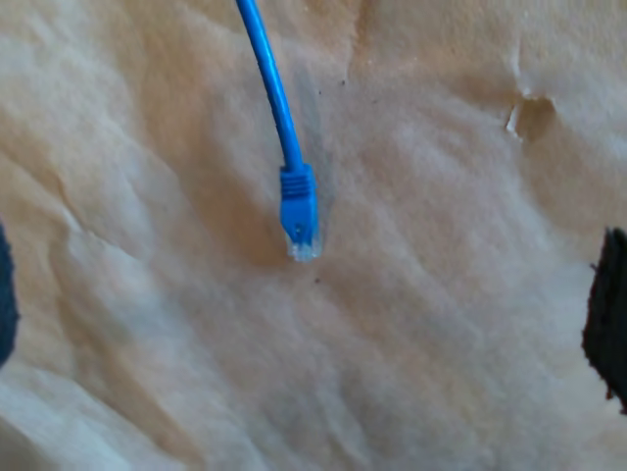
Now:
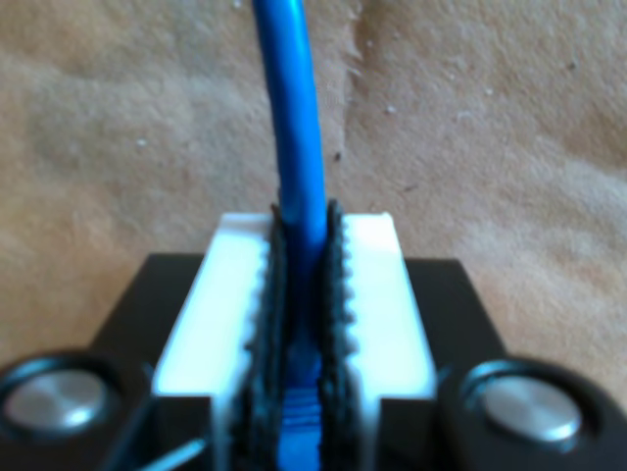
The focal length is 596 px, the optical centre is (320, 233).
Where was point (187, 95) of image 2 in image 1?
[280, 46]
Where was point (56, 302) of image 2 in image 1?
[211, 133]
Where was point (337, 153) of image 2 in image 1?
[343, 81]
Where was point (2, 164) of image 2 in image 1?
[200, 67]
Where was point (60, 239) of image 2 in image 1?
[218, 104]
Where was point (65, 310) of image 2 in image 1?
[214, 138]
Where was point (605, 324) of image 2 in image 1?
[467, 184]
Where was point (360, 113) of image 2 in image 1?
[355, 63]
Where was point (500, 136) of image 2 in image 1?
[418, 81]
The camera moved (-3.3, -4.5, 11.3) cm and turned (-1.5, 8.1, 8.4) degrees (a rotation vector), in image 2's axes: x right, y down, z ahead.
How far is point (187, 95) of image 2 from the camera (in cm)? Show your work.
In image 1: (280, 46)
Lens distortion: small
Without the rotation = (280, 46) rotated by (1.5, -8.1, -8.4) degrees = (164, 39)
Disparity in y = 39 − 95 = -56 px
Pixels from centre = 39 − 233 = -194 px
Depth = (focal length × move down − pixels from centre × move ahead) ÷ disparity = (596 × (-4.5) − (-194) × 11.3) ÷ (-56) = (-2682 − (-2192.2)) ÷ (-56) = -489.8 ÷ (-56) = 8.7 cm
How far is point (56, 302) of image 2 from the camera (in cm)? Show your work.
In image 1: (211, 133)
Lens distortion: small
Without the rotation = (211, 133) rotated by (1.5, -8.1, -8.4) degrees = (105, 137)
Disparity in y = 137 − 302 = -165 px
Pixels from centre = 137 − 233 = -96 px
Depth = (focal length × move down − pixels from centre × move ahead) ÷ disparity = (596 × (-4.5) − (-96) × 11.3) ÷ (-165) = (-2682 − (-1084.8)) ÷ (-165) = -1597.2 ÷ (-165) = 9.7 cm
